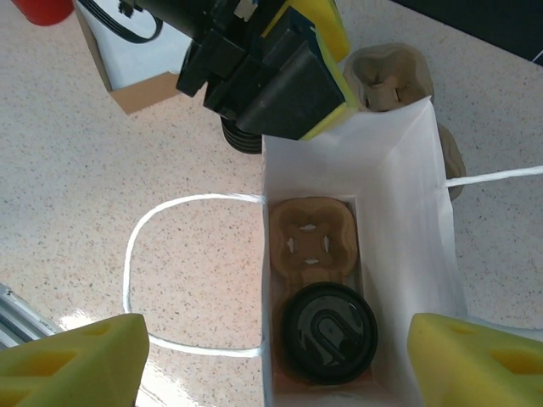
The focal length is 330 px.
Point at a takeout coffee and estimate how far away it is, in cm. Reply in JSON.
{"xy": [329, 331], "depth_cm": 29.6}
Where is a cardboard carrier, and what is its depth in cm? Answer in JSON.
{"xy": [310, 231], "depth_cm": 44.5}
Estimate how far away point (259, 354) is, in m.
0.166
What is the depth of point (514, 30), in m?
0.499
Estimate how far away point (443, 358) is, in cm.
7.6
